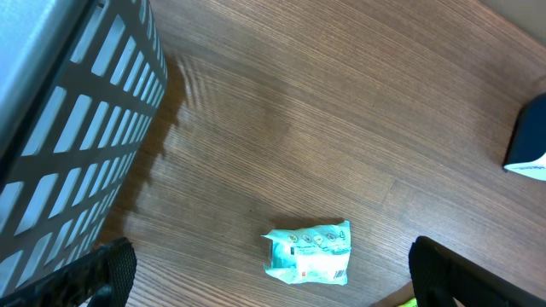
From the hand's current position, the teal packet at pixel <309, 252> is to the right.
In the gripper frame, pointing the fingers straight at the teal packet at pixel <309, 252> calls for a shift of 4.0 cm right and 16.7 cm down.
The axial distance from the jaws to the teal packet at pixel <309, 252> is 16.3 cm.
